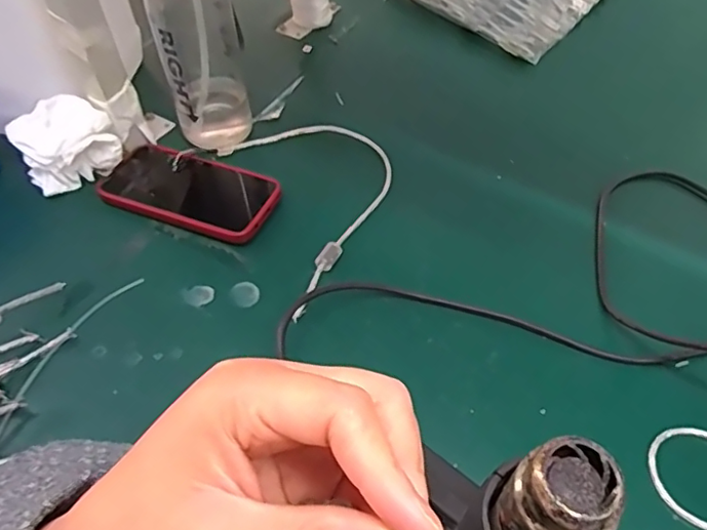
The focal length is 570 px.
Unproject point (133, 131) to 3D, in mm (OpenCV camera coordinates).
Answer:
(-216, -134, 596)

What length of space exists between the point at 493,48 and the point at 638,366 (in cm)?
48.4

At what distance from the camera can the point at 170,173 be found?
2.195ft

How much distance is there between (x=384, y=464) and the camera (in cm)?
15.4

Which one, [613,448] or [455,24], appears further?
[455,24]

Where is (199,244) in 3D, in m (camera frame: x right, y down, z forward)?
(-0.140, -0.020, 0.550)

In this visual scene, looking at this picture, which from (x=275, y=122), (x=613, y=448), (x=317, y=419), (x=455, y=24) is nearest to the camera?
(x=317, y=419)

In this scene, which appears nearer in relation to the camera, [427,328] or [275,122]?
[427,328]

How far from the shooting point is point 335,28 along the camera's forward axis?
0.774 metres

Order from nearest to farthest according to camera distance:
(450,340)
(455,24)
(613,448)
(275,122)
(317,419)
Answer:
(317,419), (613,448), (450,340), (275,122), (455,24)

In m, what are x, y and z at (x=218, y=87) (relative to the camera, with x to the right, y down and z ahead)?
(-0.138, -0.187, 0.616)

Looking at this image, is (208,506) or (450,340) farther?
(450,340)

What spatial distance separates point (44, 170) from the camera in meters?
0.566

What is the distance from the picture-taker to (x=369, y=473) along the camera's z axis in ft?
0.502

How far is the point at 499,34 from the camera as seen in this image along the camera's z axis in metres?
0.742

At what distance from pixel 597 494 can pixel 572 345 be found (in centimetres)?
30.0

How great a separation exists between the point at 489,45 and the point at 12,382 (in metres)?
0.660

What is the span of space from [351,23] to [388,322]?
48.4cm

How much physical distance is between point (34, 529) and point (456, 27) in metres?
0.762

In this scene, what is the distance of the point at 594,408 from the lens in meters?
0.441

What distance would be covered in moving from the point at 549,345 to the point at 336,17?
545 mm

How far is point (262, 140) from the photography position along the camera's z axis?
63.3cm

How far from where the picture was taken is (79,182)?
0.589 meters
